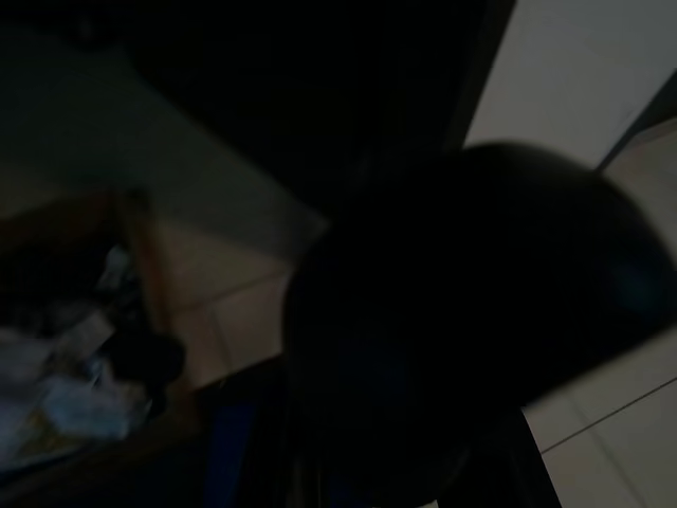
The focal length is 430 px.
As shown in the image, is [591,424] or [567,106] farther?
[591,424]

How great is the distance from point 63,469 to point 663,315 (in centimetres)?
72.0

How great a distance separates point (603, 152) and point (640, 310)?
78.8 cm

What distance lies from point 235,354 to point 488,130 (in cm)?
60.1

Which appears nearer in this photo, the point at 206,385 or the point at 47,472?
the point at 47,472

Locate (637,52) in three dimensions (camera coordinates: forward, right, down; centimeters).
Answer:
(50.0, 35.4, -23.1)

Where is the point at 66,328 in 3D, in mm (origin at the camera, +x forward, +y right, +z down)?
(698, -438, 129)

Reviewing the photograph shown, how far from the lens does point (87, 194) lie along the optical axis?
2.638ft

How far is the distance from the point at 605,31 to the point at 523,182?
1.641 feet

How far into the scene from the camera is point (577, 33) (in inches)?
16.85

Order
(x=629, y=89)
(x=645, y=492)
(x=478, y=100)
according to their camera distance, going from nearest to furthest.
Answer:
(x=478, y=100) < (x=629, y=89) < (x=645, y=492)

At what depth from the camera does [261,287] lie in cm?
89.2

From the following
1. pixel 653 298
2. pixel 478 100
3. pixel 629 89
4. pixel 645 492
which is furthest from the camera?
pixel 645 492

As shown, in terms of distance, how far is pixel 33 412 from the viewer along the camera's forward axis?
0.590m

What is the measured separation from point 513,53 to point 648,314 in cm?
42.3

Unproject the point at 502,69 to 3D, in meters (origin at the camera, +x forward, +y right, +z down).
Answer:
(0.428, 0.168, -0.180)

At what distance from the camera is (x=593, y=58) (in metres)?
0.476

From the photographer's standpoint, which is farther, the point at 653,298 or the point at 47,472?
the point at 47,472

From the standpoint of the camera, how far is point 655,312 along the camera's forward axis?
6.3 centimetres

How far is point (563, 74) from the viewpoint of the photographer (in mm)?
477

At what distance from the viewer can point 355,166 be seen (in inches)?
29.78

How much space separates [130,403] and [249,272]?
1.158 ft

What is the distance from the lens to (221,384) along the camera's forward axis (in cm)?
80.1
